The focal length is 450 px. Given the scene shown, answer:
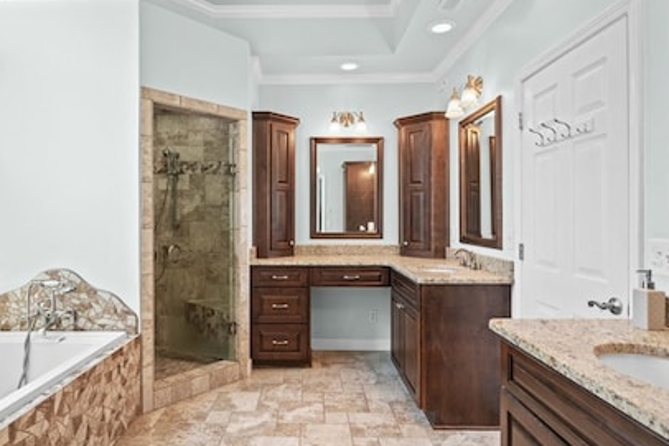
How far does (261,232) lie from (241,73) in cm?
137

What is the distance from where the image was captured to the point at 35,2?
2.66m

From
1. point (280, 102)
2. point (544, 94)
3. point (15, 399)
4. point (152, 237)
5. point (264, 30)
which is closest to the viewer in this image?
point (15, 399)

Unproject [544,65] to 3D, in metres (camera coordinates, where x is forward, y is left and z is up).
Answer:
(2.34, -1.07, 0.81)

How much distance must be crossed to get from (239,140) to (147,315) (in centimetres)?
144

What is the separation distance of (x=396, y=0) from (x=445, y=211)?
5.71 ft

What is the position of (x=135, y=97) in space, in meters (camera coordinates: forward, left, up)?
(2.76, 1.26, 0.80)

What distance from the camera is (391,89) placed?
4.32 m

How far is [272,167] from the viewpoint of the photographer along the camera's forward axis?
3947 mm

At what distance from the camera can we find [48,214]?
2.74 meters

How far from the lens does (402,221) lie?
421 centimetres

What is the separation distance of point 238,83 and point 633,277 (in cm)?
278

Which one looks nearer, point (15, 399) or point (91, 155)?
point (15, 399)

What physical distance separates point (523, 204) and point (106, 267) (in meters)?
2.57

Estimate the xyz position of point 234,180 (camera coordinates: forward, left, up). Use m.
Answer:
(3.49, 0.79, 0.34)

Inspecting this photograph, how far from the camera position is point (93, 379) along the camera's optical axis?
2278mm

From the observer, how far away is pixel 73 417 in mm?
2092

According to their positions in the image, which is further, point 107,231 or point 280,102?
point 280,102

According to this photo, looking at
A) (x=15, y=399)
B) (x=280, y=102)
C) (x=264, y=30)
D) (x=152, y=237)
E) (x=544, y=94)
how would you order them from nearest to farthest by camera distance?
(x=15, y=399)
(x=544, y=94)
(x=152, y=237)
(x=264, y=30)
(x=280, y=102)

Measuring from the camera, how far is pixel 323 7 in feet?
10.8

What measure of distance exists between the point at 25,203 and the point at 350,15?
8.46 feet

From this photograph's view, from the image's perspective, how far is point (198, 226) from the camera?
11.9 ft
